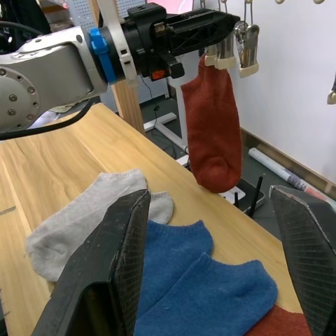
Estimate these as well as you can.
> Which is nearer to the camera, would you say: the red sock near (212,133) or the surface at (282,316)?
It's the surface at (282,316).
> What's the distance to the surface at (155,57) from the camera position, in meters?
It's about 0.262 meters away.
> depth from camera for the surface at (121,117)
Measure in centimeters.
About 60.9 centimeters from the camera.
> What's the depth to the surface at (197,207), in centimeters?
38.4 centimeters.
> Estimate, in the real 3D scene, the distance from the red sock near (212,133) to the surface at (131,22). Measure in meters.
About 0.170 meters apart.
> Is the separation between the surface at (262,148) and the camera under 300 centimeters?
Yes.
